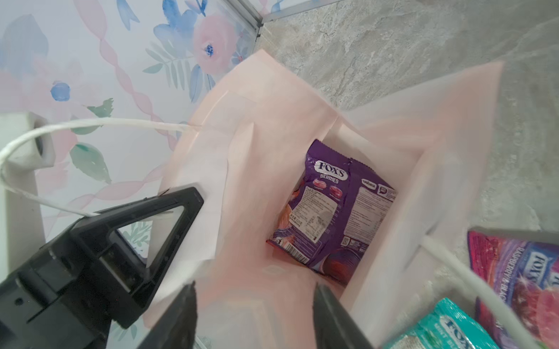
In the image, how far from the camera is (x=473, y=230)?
0.996ft

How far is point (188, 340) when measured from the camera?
67 mm

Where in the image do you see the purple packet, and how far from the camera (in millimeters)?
(331, 207), 240 millimeters

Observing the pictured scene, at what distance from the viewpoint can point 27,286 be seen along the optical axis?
0.334 ft

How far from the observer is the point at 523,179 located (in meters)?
0.29

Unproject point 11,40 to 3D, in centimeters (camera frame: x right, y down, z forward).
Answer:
(-40.0, -18.8, 30.8)

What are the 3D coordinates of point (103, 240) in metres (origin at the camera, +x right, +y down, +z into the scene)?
(-0.107, 0.038, 0.138)

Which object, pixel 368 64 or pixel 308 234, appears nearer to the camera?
pixel 308 234

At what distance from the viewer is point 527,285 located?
255mm

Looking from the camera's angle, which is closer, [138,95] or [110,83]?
[110,83]

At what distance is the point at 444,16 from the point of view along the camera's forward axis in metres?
0.36

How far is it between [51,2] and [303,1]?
1.596 feet

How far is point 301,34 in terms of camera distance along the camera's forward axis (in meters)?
0.52

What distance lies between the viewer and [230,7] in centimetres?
59.3

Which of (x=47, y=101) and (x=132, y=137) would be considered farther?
(x=132, y=137)

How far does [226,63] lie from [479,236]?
1.964 ft

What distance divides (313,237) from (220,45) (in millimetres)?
546

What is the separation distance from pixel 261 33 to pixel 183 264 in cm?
58.4
